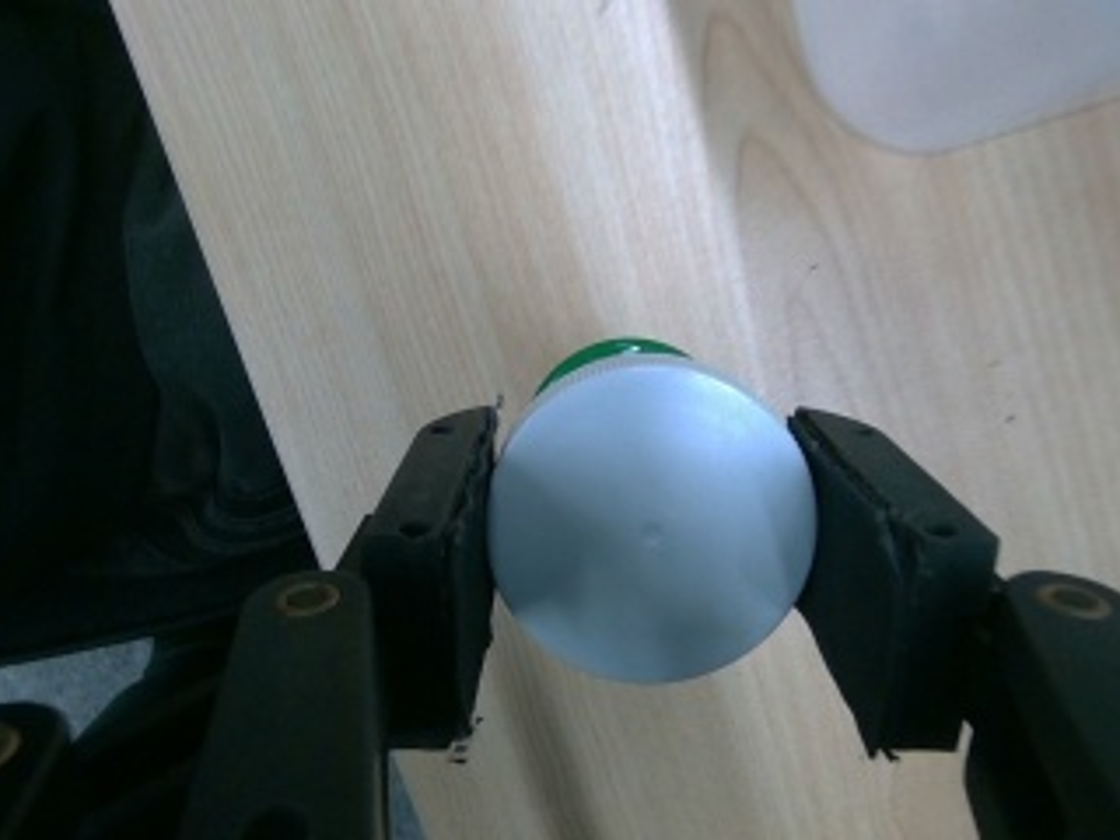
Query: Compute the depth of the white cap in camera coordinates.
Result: approximately 0.082 metres
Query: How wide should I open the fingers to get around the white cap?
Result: approximately 0.036 metres
